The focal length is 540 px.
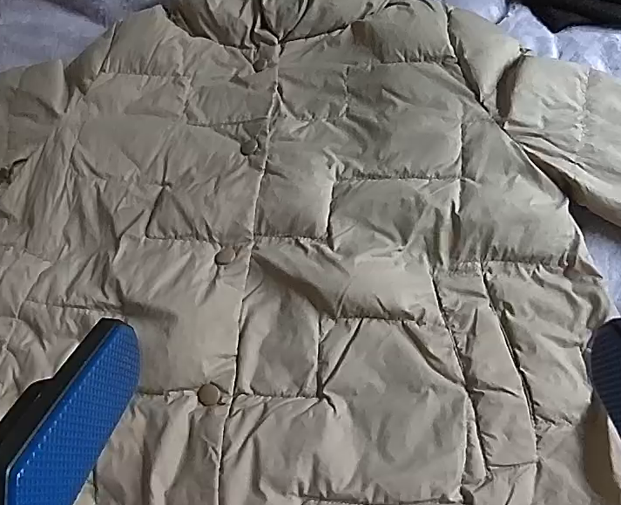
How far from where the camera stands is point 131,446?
33.1 centimetres

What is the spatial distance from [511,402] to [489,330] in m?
0.054

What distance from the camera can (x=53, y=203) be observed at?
0.442 meters

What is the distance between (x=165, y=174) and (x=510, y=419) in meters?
0.331

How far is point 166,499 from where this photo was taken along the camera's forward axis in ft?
1.016

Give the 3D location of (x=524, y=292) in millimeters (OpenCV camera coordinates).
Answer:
(155, 33, 367)

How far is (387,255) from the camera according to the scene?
0.386 m

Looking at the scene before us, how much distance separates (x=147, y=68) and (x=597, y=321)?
18.44 inches

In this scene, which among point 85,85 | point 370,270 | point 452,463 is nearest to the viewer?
point 452,463

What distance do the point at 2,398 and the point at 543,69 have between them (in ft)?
1.755

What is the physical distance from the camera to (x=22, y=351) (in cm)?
37.2

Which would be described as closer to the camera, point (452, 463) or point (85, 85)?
point (452, 463)

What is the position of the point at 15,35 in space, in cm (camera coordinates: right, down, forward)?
(-40.8, -27.2, 59.6)

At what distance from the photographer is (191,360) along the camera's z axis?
353mm

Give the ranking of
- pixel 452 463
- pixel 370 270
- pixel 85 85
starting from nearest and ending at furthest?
1. pixel 452 463
2. pixel 370 270
3. pixel 85 85

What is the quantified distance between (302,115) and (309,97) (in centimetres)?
2.2

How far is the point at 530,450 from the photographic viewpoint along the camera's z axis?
30.7cm

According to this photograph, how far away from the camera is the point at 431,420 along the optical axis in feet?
1.055

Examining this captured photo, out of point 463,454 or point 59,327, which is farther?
point 59,327

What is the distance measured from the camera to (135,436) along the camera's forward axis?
0.336m

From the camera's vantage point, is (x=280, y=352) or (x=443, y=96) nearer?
(x=280, y=352)

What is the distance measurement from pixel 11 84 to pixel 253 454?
1.540 ft

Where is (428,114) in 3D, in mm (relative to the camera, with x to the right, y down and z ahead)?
(99, -115, 429)
